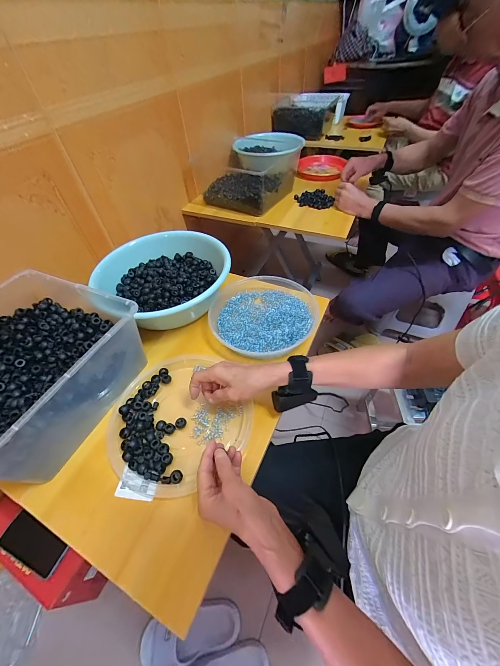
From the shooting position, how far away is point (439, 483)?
0.232 m

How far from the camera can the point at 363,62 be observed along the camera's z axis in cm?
157.1

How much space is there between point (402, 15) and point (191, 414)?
2.483 metres

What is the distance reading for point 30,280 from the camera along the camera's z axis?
0.527 meters

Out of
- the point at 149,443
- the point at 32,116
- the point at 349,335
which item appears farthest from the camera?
the point at 349,335

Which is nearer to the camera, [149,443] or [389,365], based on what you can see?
[389,365]

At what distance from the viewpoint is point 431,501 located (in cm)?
23.5

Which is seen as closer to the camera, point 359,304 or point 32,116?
point 32,116

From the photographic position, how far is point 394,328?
3.601 feet

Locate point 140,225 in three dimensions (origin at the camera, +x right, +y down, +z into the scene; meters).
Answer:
(-0.341, -0.336, 0.836)

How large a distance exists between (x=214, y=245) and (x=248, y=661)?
94.0cm

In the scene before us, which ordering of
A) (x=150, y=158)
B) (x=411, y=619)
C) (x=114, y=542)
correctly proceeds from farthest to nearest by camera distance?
(x=150, y=158)
(x=114, y=542)
(x=411, y=619)

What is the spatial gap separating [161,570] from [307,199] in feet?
3.331

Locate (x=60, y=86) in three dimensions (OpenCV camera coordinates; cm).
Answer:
(-38.0, -49.4, 53.5)

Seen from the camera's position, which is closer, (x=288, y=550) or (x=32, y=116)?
(x=288, y=550)

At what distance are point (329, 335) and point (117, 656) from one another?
1162 mm

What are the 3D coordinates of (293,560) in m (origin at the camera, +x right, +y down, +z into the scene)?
(0.044, 0.230, 0.270)

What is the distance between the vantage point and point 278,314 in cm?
58.1

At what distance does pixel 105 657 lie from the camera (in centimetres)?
63.8

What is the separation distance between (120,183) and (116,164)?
0.152 ft

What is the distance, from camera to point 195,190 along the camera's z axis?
0.968 metres

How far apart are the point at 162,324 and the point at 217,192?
0.600 m

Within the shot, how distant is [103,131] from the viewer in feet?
2.099
